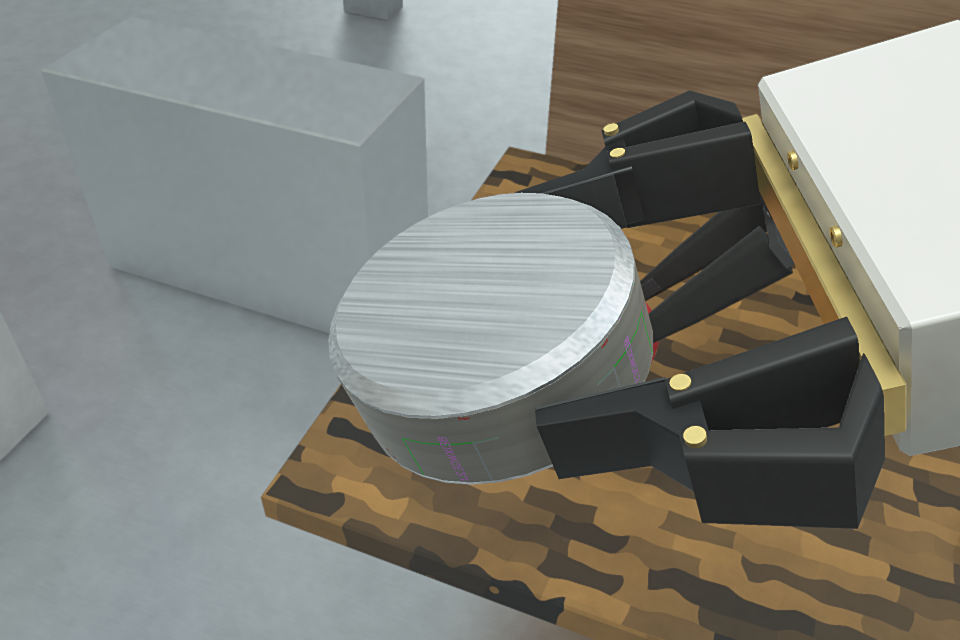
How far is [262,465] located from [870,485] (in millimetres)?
1410

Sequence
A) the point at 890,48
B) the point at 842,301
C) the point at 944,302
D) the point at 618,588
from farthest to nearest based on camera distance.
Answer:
the point at 618,588 > the point at 890,48 > the point at 842,301 > the point at 944,302

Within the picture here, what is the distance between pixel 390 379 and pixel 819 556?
0.506m

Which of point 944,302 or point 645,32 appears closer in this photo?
point 944,302

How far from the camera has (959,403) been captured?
0.596ft

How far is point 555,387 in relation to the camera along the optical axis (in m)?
0.199

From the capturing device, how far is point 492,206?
0.250 metres

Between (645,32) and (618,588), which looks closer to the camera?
(618,588)

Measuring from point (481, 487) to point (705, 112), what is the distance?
1.427 ft

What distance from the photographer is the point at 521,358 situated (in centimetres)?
20.0

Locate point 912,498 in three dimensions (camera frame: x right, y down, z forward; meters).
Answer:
(0.327, 0.135, 0.651)

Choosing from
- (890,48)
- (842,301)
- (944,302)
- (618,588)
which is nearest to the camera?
(944,302)

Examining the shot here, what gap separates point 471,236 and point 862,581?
49.1 centimetres

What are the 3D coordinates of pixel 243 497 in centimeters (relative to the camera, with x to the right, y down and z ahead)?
(-39.6, 29.7, 144.2)

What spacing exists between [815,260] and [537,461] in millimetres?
83

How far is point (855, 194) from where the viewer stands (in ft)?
0.654

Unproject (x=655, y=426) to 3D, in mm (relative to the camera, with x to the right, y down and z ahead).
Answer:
(38, 23, 184)

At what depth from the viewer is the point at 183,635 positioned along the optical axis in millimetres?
1263

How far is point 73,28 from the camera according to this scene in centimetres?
273.8

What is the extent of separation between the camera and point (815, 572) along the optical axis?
23.74 inches

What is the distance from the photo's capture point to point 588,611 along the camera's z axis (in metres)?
0.578

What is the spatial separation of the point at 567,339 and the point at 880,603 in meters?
0.499
